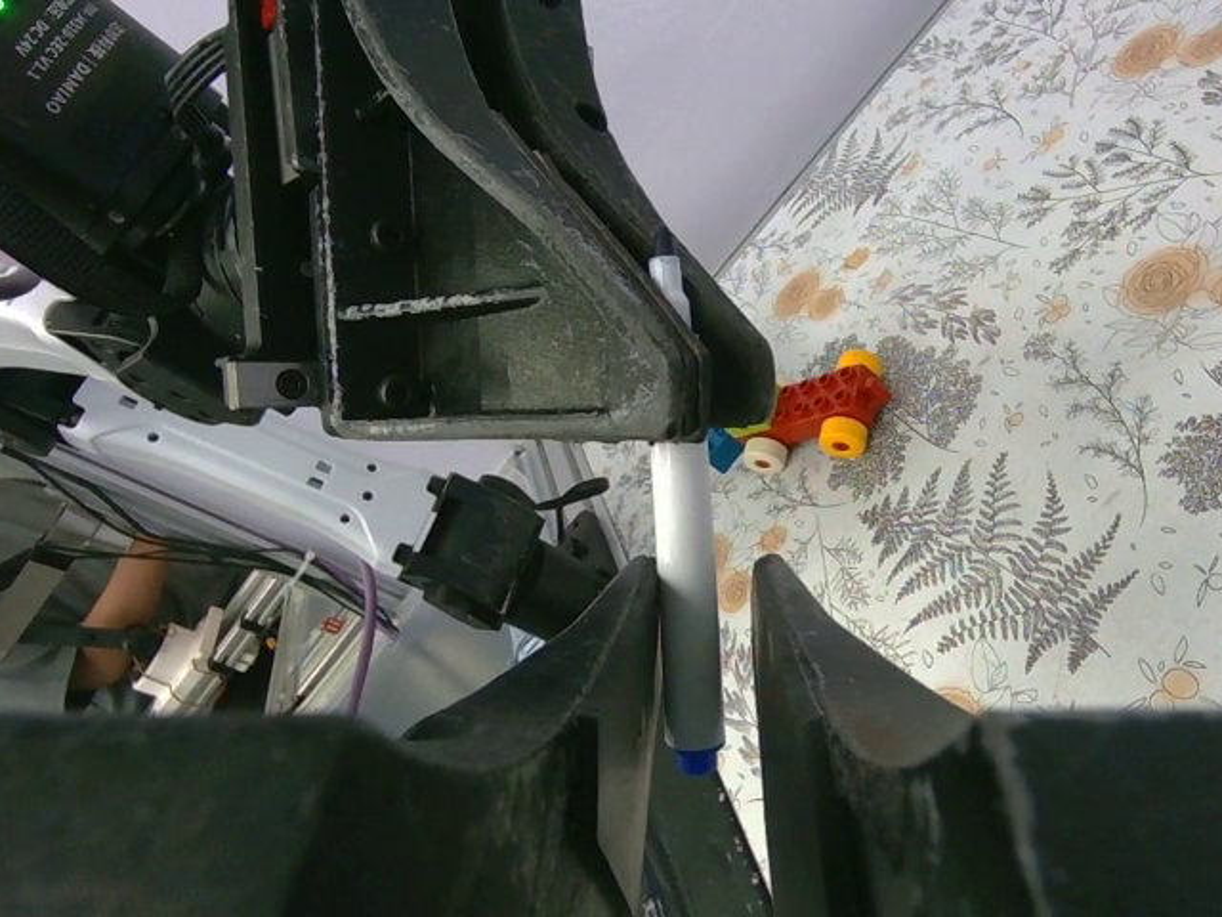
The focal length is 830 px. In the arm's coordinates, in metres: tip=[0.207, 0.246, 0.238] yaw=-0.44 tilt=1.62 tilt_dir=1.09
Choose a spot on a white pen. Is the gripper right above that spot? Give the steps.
White pen: at (682, 507)
Where the gripper would land: (1199, 870)
Gap right in the picture ≈ 0.012 m (measured in the arm's xy plane; from this camera angle, the point appears left of the landing spot)
Gap up in the picture ≈ -0.003 m
Picture right, in the arm's axes = (cos(yaw), sin(yaw)) = (cos(-0.44), sin(-0.44)) = (0.905, -0.426)
Picture up, in the arm's axes = (-sin(yaw), cos(yaw)) = (0.426, 0.905)
Move = gap right × picture right + gap up × picture up = 0.012 × (0.905, -0.426) + (-0.003) × (0.426, 0.905) = (0.010, -0.008) m
New position = tip + move = (0.207, 0.246) + (0.010, -0.008) = (0.217, 0.238) m
Distance to move = √(0.010² + (-0.008)²) = 0.013 m
Lined up (within 0.02 m)? 0.013 < 0.02, so yes
